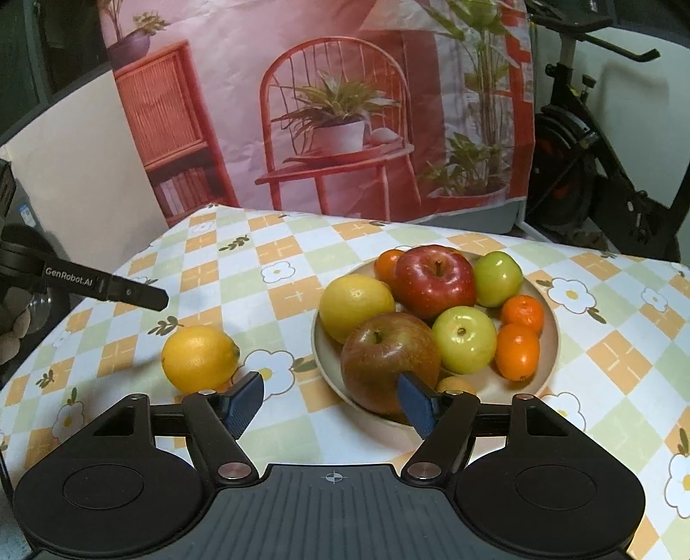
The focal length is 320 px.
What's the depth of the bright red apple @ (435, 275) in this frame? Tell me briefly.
That's 9.1 inches.
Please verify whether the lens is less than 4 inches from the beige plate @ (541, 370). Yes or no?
No.
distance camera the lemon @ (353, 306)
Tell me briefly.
9.0 inches or so.
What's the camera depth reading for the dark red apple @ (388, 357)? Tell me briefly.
Depth: 7.0 inches.
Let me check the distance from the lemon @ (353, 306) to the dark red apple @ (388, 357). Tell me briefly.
I get 2.4 inches.
